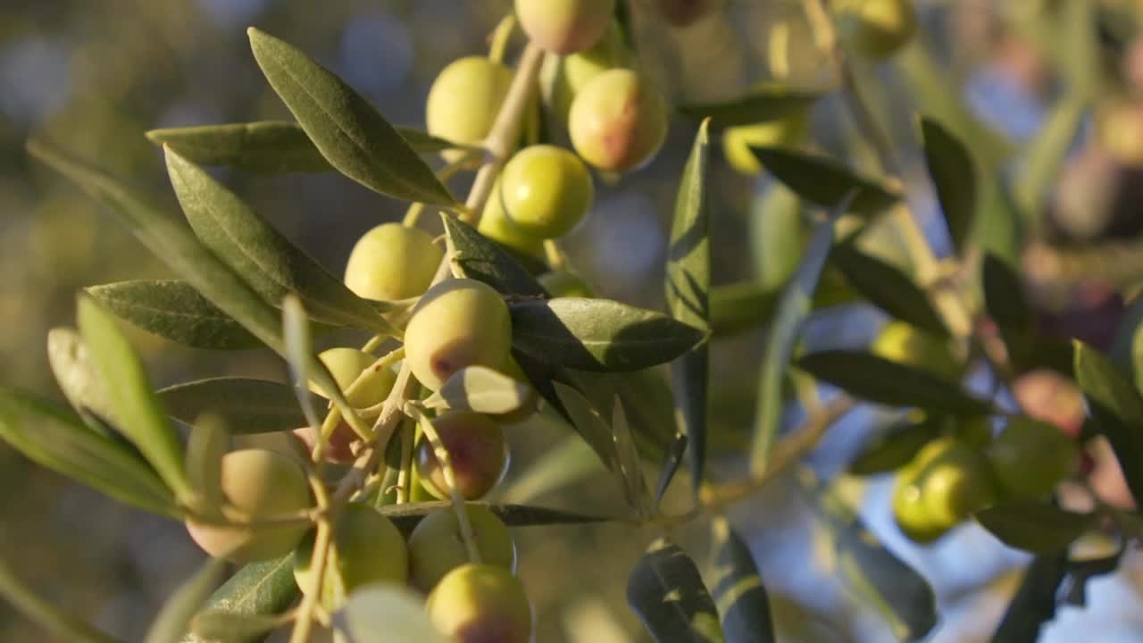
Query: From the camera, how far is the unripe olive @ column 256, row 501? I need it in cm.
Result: 26.0 centimetres.
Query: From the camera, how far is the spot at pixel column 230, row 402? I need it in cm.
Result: 29.4 centimetres.
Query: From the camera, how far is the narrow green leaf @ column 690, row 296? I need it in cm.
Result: 32.1 centimetres.
